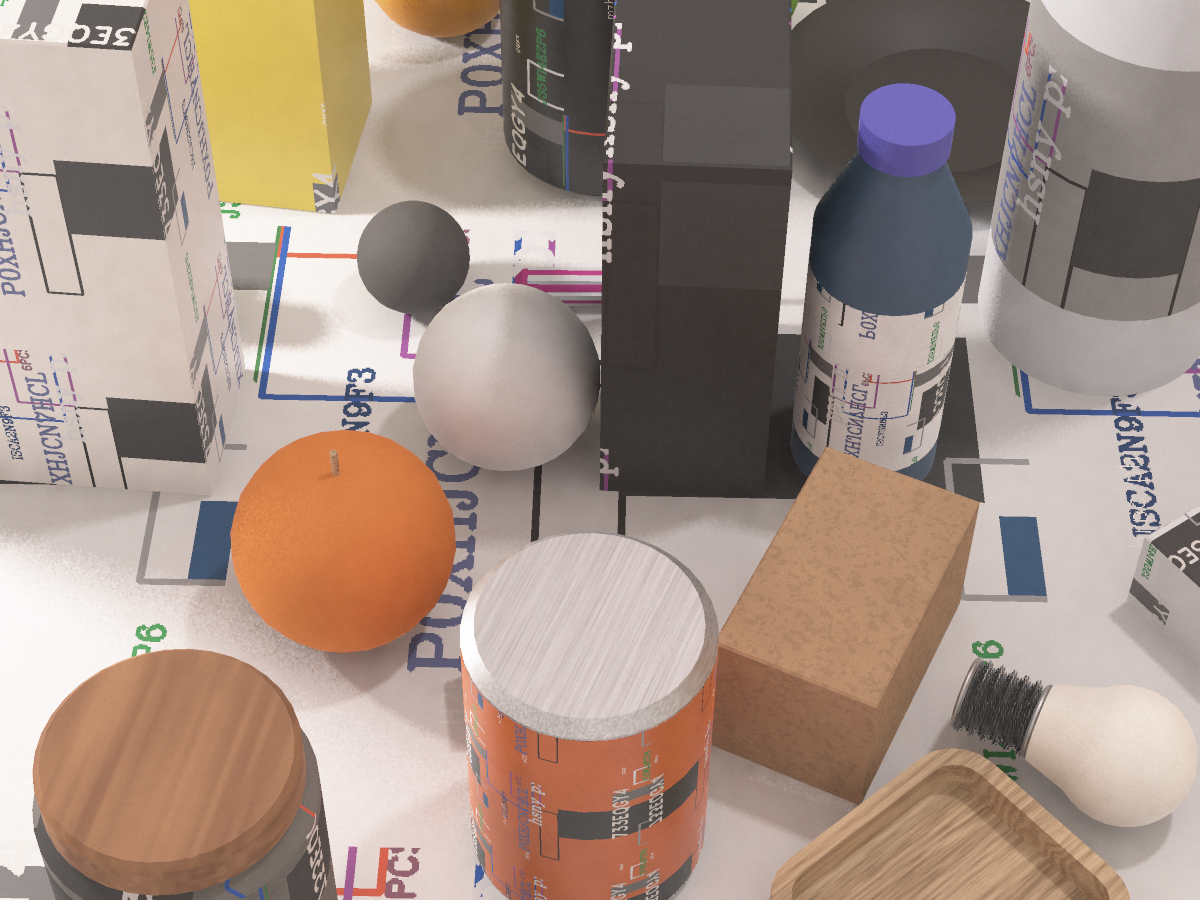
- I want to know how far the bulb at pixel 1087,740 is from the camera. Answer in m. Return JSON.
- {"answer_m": 0.73}
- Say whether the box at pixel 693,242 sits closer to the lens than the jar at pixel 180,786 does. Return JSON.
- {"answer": false}
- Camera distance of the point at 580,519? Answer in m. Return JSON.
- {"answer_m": 0.84}
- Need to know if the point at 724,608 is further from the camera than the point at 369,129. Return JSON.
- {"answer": false}
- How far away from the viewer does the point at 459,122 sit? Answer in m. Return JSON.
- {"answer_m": 0.98}
